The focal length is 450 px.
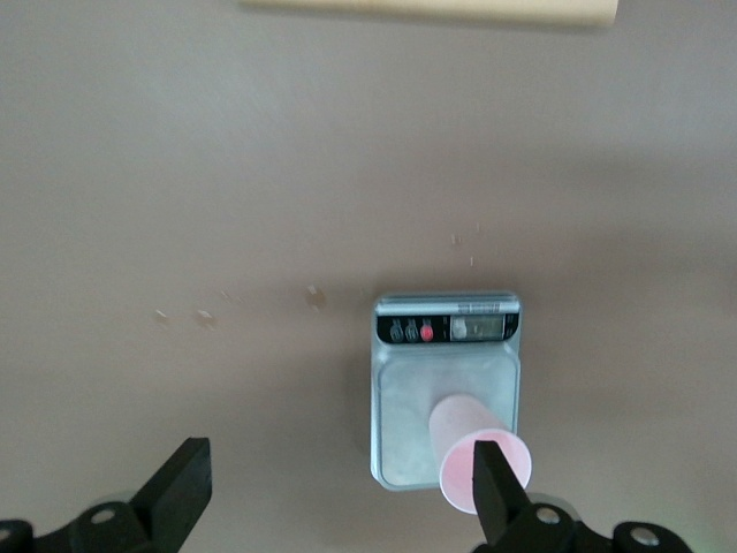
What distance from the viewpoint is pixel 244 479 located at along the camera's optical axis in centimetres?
46.8

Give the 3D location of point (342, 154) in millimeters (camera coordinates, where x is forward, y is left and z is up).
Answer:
(406, 27, 115)

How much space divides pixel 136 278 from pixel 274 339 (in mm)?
139

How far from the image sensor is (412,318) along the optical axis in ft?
1.395

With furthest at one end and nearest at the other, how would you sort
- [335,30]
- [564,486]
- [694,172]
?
1. [564,486]
2. [694,172]
3. [335,30]

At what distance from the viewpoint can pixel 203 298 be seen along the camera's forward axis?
16.56 inches

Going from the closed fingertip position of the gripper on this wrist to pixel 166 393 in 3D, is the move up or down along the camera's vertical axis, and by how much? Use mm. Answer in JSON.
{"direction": "down", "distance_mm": 48}

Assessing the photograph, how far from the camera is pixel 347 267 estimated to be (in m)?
0.429

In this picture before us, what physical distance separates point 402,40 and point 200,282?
0.932ft

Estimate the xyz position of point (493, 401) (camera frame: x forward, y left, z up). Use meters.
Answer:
(0.439, -0.120, -0.118)

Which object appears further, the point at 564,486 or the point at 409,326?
the point at 564,486

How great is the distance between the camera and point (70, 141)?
378 millimetres

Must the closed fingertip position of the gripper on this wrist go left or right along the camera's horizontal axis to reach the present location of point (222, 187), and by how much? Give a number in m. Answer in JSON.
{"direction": "left", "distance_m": 0.124}

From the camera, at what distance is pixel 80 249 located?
39.8cm

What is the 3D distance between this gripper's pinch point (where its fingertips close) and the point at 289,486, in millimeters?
357

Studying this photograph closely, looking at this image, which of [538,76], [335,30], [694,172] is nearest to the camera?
[335,30]

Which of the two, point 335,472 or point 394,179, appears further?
point 335,472

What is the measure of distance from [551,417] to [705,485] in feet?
0.763

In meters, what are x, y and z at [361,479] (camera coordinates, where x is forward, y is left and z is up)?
(0.483, 0.012, -0.215)

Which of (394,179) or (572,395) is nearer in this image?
(394,179)

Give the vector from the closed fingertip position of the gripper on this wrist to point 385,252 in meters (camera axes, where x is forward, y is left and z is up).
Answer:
(0.266, -0.023, 0.090)

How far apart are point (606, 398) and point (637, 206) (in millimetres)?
211

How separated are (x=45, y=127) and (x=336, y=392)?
0.352 m

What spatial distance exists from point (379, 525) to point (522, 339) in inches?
10.36

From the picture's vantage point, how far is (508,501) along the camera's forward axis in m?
0.114

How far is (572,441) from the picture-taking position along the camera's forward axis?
50.2 centimetres

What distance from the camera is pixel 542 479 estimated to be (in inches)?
20.06
